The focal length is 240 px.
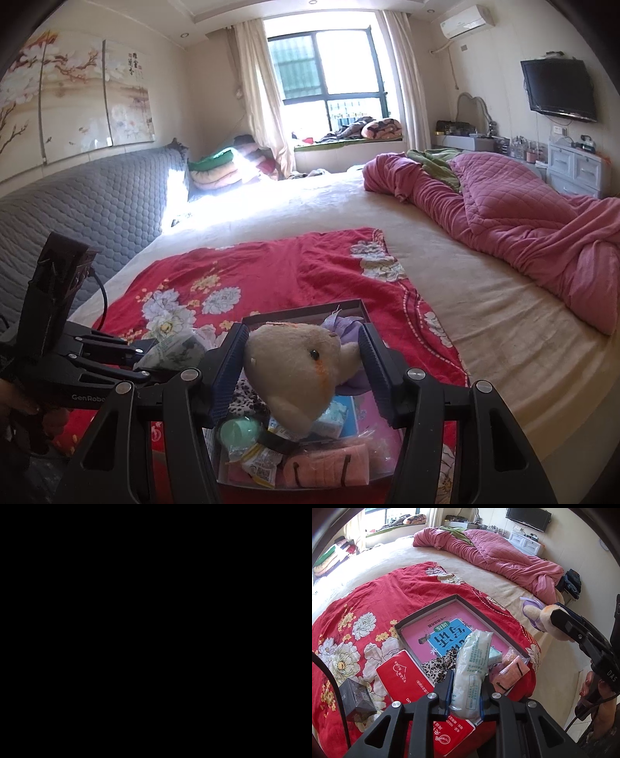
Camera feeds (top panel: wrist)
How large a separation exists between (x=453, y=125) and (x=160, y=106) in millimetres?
3425

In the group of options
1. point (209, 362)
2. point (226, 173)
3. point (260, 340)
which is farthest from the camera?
point (226, 173)

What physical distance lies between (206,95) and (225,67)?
44.7 centimetres

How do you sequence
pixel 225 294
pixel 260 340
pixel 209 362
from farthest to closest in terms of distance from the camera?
pixel 225 294
pixel 260 340
pixel 209 362

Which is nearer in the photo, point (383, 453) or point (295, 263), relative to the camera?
point (383, 453)

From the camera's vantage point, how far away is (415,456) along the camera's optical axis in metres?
0.042

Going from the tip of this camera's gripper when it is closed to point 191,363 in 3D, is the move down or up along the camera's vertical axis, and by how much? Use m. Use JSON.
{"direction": "down", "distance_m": 0.043}

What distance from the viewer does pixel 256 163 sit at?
228.6 cm

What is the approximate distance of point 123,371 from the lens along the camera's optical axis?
126 millimetres

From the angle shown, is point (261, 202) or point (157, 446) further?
point (261, 202)

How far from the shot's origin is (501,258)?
45.4 centimetres

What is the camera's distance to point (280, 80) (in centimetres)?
281.6

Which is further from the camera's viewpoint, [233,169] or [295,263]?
[233,169]

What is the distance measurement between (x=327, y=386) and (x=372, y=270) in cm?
47.9

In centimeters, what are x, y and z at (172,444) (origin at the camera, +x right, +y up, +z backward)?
(-3.6, -4.8, -4.4)

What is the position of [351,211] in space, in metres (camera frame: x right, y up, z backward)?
(0.182, 0.218, -0.938)

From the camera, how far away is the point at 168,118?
1.756 metres

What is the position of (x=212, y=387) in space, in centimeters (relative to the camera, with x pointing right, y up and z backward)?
(-3.2, -4.2, -7.1)

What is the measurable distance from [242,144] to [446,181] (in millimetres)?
2335

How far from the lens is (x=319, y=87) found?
287.8cm

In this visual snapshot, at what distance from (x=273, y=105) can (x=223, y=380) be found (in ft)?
9.473

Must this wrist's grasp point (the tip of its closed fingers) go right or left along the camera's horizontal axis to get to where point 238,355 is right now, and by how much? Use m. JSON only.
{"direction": "left", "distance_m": 0.031}

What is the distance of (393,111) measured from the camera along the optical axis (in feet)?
9.635

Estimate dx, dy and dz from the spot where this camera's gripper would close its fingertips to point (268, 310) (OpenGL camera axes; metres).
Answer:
(-0.077, -0.057, -0.360)

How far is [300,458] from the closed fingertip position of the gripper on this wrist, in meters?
0.181

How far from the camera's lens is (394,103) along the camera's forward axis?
102.47 inches

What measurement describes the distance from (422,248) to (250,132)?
2.634m
